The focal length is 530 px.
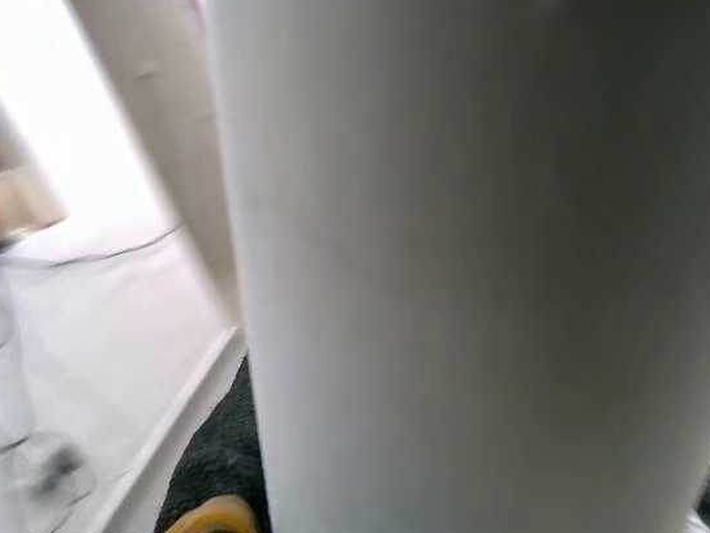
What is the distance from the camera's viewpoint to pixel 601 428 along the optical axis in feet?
0.17

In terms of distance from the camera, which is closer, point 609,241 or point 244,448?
point 609,241

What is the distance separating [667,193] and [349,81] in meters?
0.03

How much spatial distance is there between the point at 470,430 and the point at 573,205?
0.03m

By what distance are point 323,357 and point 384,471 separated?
0.01 meters

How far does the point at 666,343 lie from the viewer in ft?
0.16

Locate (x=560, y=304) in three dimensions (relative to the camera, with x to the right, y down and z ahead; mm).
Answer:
(19, 3, 47)

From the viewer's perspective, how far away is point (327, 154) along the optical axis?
49mm

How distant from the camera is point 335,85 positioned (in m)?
0.05

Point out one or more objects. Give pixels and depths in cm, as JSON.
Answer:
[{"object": "leg", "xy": [467, 280], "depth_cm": 4.8}]

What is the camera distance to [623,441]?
5.3cm

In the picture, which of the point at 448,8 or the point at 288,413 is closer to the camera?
the point at 448,8

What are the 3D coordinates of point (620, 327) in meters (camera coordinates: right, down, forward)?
(0.025, 0.006, 0.048)

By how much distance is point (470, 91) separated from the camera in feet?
0.14

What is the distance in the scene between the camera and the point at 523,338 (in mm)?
49

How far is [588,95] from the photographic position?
0.136 feet
